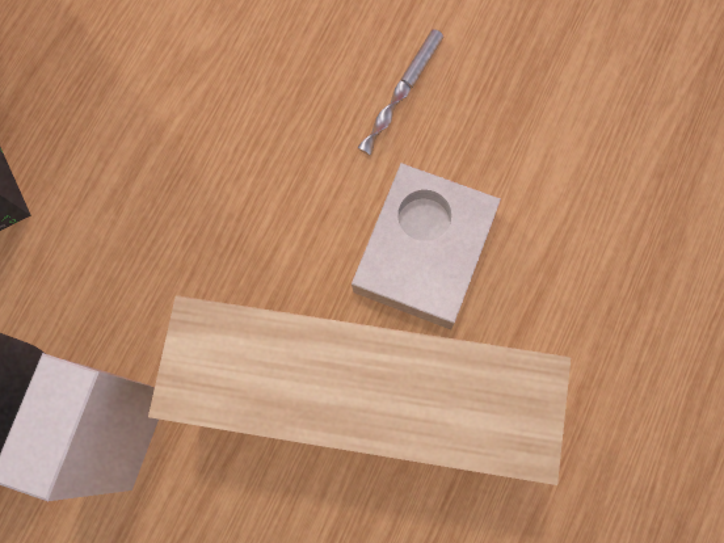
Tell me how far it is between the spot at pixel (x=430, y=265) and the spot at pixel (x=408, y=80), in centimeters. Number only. 9.6
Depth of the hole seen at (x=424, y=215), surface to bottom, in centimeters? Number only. 1.3
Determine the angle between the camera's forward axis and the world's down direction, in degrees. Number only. 14
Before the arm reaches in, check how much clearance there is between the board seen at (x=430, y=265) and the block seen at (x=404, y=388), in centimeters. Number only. 1.6
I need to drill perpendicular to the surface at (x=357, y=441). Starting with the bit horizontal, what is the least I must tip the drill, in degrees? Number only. 90
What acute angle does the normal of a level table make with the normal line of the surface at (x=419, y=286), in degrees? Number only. 0
